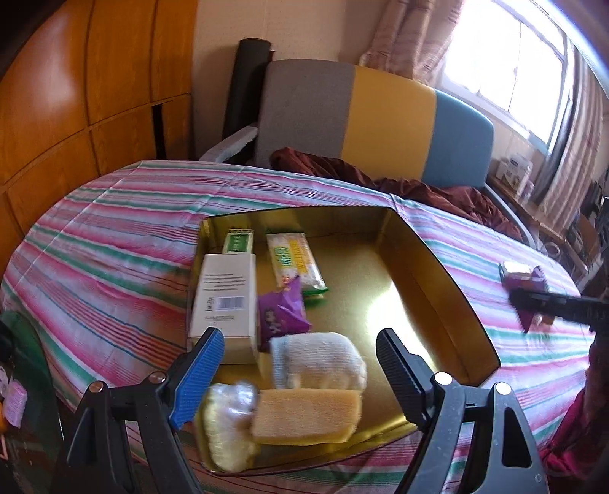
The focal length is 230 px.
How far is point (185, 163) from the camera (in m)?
0.511
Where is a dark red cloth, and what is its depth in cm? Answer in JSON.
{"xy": [419, 186], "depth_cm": 48.9}
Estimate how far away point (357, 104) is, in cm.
77.2
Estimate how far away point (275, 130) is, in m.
0.878
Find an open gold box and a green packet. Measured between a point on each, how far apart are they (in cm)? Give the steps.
Open gold box: pixel (438, 289), depth: about 25.3 cm
Green packet: pixel (238, 241), depth: about 27.1 cm
Gap in the image plane: about 25.1 cm
Depth gap = 27.1 - 25.3 = 1.8 cm
Distance = sqrt(gap in the image plane^2 + depth gap^2) = sqrt(25.1^2 + 1.8^2) = 25.2 cm
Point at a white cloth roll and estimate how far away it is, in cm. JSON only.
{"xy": [318, 361], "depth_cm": 15.8}
